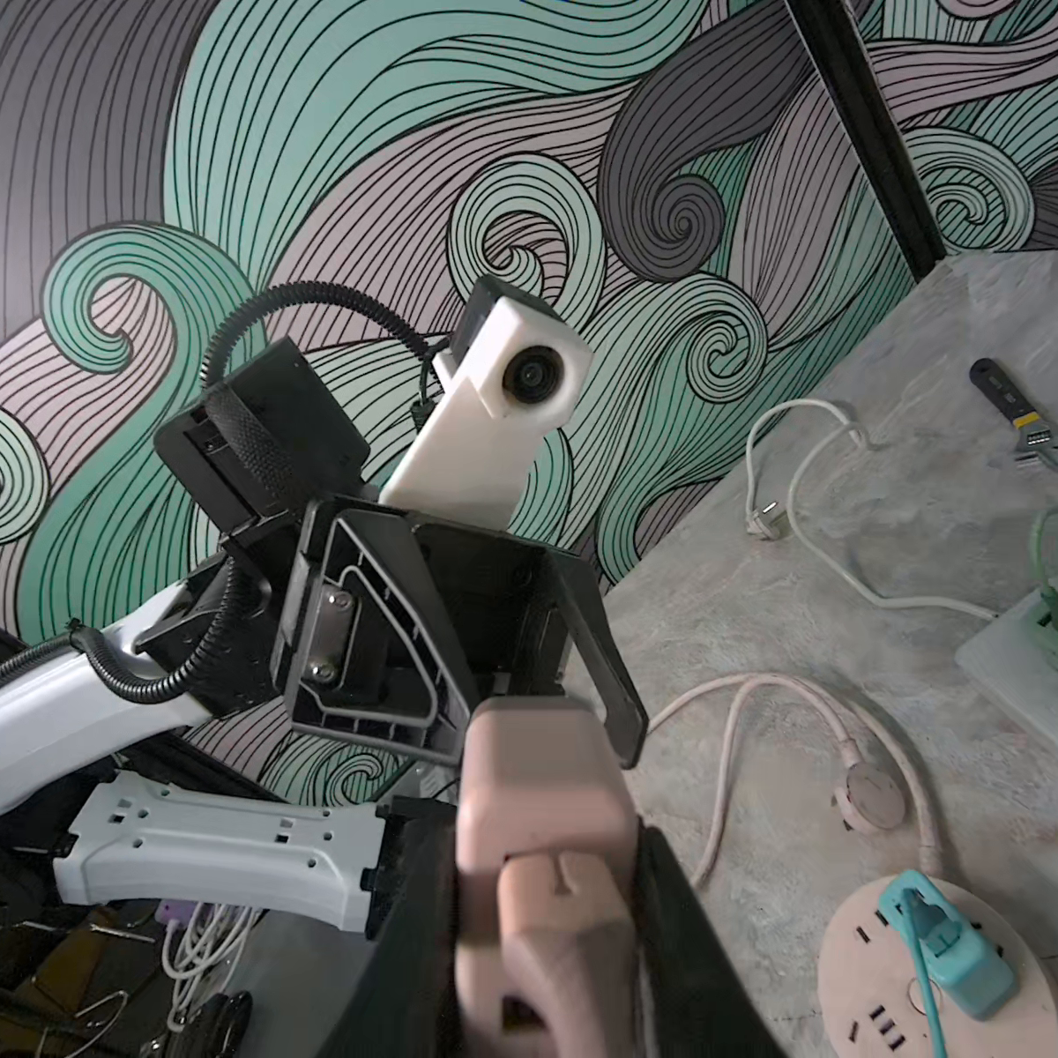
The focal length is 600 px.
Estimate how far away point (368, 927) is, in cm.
40.5
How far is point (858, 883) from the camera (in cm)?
35.3
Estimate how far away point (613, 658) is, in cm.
17.9
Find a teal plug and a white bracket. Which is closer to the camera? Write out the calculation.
Teal plug: at (969, 972), depth ≈ 24.5 cm
White bracket: at (169, 843), depth ≈ 39.2 cm
Comparison: 24.5 < 39.2
Closer to the camera: teal plug
